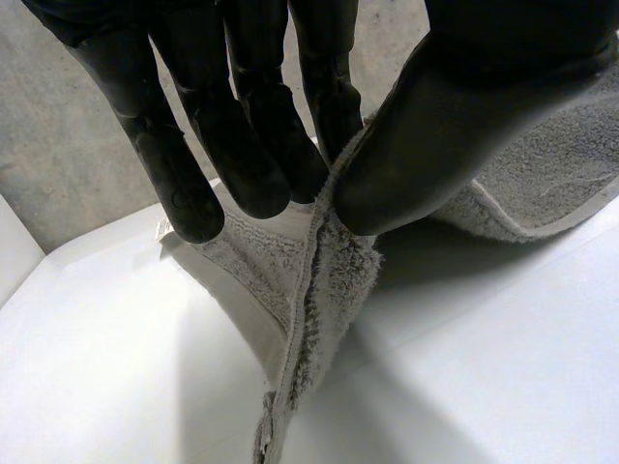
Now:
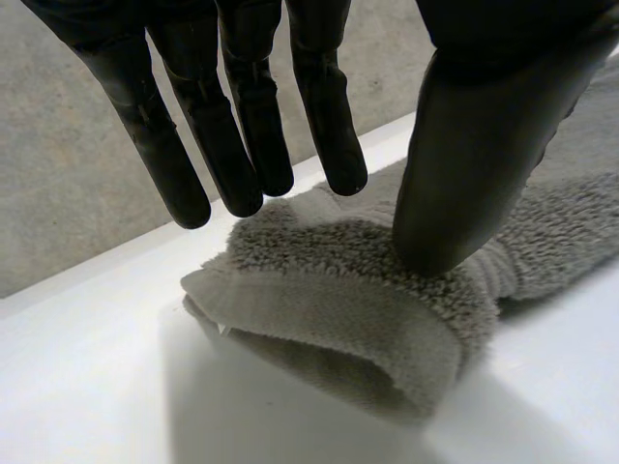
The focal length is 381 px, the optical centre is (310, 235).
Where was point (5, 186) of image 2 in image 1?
[105, 127]
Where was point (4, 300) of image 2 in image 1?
[104, 227]
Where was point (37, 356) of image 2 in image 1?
[179, 268]
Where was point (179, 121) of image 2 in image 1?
hidden
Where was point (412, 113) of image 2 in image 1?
hidden
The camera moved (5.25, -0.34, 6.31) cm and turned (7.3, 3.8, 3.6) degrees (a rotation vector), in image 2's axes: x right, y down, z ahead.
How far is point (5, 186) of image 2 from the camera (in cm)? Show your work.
In image 1: (105, 127)
Lens distortion: small
Corrected for the turn = (105, 127) rotated by (-7.3, -3.8, -3.6) degrees = (72, 189)
Parallax in x = 72 − 5 = 67 px
Pixels from centre = 72 − 310 = -238 px
Depth = (focal length × move right − pixels from centre × move ahead) ÷ parallax = (381 × 5.25 − (-238) × 6.31) ÷ 67 = (2000.25 − (-1501.78)) ÷ 67 = 3502.03 ÷ 67 = 52.3 cm
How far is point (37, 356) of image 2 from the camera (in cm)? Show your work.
In image 1: (179, 268)
Lens distortion: small
Corrected for the turn = (179, 268) rotated by (-7.3, -3.8, -3.6) degrees = (151, 329)
Parallax in x = 151 − 37 = 114 px
Pixels from centre = 151 − 310 = -159 px
Depth = (focal length × move right − pixels from centre × move ahead) ÷ parallax = (381 × 5.25 − (-159) × 6.31) ÷ 114 = (2000.25 − (-1003.29)) ÷ 114 = 3003.54 ÷ 114 = 26.3 cm
